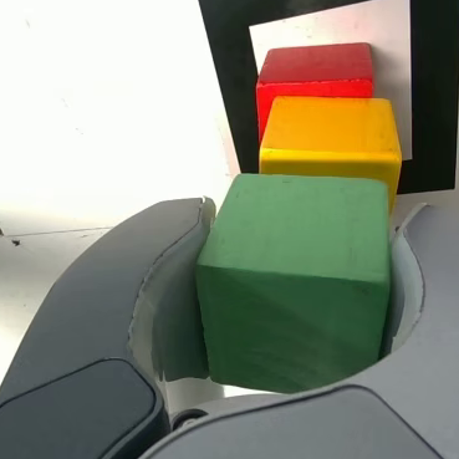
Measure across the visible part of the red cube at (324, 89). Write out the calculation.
Actual span: about 4.0 cm
Endpoints: (256, 94), (372, 87)
Apparent span = sqrt((372 - 256)^2 + (94 - 87)^2) = 116 px
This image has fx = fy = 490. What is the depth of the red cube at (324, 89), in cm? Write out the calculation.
Depth = focal length * actual span / apparent span = 490 * 4.0 / 116 = 16.9 cm
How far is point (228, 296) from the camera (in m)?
0.101
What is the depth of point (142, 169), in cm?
25.3
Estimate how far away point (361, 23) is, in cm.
18.8
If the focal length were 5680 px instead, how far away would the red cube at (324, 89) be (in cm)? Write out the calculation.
Depth = focal length * actual span / apparent span = 5680 * 4.0 / 116 = 195.9 cm
